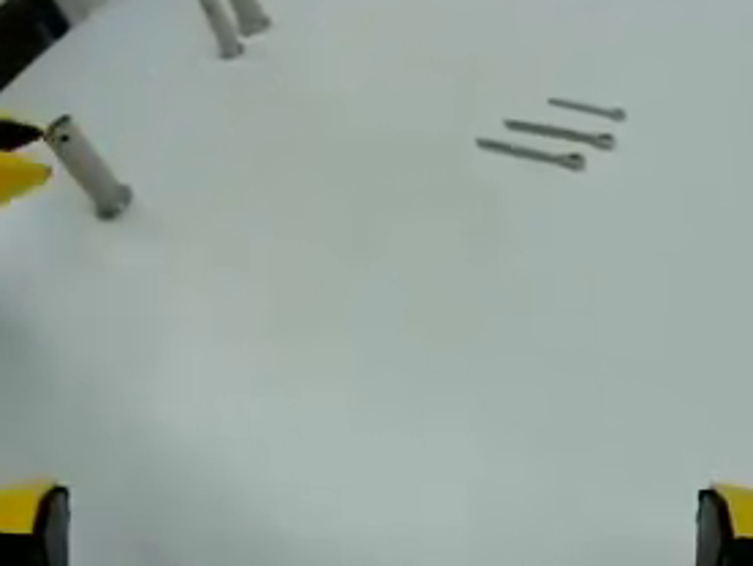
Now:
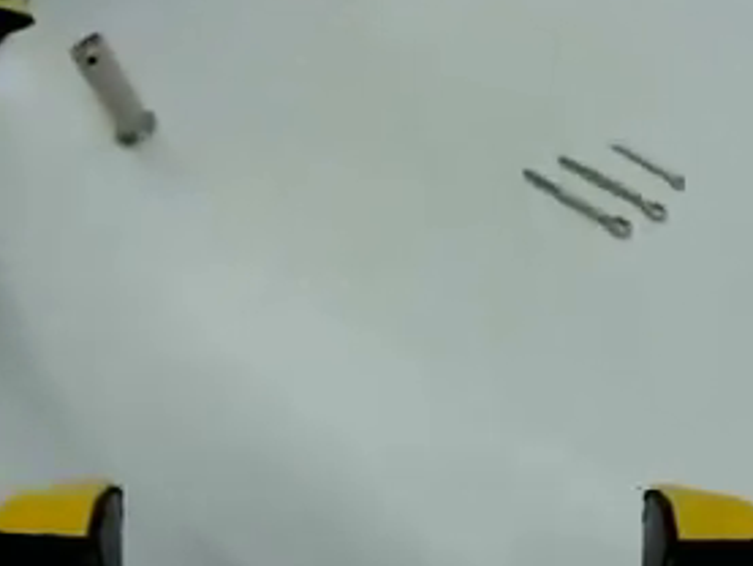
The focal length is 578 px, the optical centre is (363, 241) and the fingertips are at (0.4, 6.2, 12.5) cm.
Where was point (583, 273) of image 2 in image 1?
[547, 216]
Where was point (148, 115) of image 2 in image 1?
[123, 188]
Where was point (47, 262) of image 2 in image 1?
[52, 332]
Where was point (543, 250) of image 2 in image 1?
[510, 199]
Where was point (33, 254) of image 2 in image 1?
[37, 328]
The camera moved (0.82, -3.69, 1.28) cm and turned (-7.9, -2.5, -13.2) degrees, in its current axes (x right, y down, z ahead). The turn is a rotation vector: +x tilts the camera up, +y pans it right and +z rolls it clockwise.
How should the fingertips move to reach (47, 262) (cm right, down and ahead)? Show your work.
In image 1: (52, 332)
Lens distortion: significant, but it mostly cancels in the depth
Corrected for the turn = (52, 332) rotated by (7.9, 2.5, 13.2) degrees = (82, 183)
Parallax in y = 183 - 262 = -79 px
Pixels from centre = 183 - 241 = -58 px
Depth = (focal length · move down - pixels from centre · move ahead) / parallax = (578 · (-3.69) - (-58) · 1.28) / (-79) = (-2132.82 - (-74.24)) / (-79) = -2058.58 / (-79) = 26.1 cm
Right of the camera ≈ -16.0 cm
Down from the camera ≈ 1.0 cm
Offset = (right, down, depth) - fingertips = (-16.0, 1.0, 26.1) - (0.4, 6.2, 12.5) = (-16.4, -5.2, 13.6) cm
If I closed now, would that point be between the fingertips? no
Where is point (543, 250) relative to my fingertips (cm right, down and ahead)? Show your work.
In image 1: (510, 199)
Lens distortion: small
Corrected for the turn = (510, 199) rotated by (7.9, 2.5, 13.2) degrees = (555, 156)
Parallax in y = 156 - 250 = -94 px
Pixels from centre = 156 - 241 = -85 px
Depth = (focal length · move down - pixels from centre · move ahead) / parallax = (578 · (-3.69) - (-85) · 1.28) / (-94) = (-2132.82 - (-108.8)) / (-94) = -2024.02 / (-94) = 21.5 cm
Right of the camera ≈ 6.9 cm
Down from the camera ≈ 0.3 cm
Offset = (right, down, depth) - fingertips = (6.9, 0.3, 21.5) - (0.4, 6.2, 12.5) = (6.5, -5.9, 9.0) cm
If I closed now, would that point be between the fingertips? no
